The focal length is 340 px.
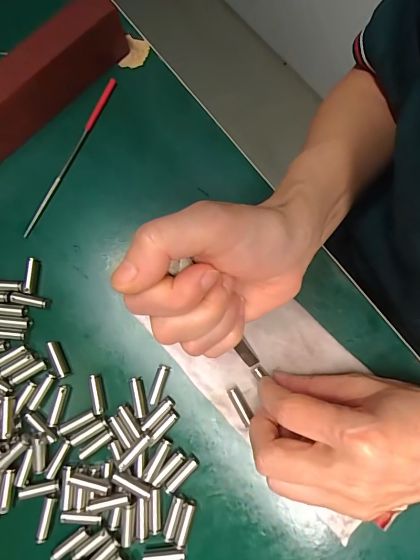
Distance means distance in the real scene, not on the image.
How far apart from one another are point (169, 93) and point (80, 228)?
0.13 metres

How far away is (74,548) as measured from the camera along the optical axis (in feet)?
0.66

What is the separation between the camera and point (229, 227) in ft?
0.46

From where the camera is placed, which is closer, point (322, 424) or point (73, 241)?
point (322, 424)

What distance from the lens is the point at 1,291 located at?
229mm

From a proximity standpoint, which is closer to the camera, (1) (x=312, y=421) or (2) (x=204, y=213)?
(2) (x=204, y=213)

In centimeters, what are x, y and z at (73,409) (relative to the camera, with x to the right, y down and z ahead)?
(-9.0, 8.5, 22.2)

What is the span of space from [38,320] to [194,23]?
523 mm

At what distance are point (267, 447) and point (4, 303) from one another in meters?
0.19

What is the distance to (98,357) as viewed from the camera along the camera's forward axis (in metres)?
0.23

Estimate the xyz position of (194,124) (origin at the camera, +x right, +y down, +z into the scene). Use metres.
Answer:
(-0.012, -0.119, 0.258)

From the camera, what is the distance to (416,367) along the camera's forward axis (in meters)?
0.22

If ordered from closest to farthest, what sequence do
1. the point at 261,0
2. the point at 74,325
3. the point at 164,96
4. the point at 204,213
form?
the point at 204,213 < the point at 74,325 < the point at 164,96 < the point at 261,0

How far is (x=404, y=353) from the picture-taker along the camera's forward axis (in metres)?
0.22

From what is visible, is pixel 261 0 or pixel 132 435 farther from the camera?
pixel 261 0

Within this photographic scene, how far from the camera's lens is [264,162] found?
82.3cm

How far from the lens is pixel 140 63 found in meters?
0.27

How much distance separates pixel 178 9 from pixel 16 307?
1.636 feet

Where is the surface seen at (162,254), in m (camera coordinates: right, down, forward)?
(-0.019, -0.010, 0.132)

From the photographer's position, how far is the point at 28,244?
0.24 meters

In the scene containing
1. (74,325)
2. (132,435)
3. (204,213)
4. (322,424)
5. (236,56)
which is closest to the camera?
(204,213)

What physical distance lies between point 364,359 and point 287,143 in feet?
2.25

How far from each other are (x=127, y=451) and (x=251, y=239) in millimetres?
152
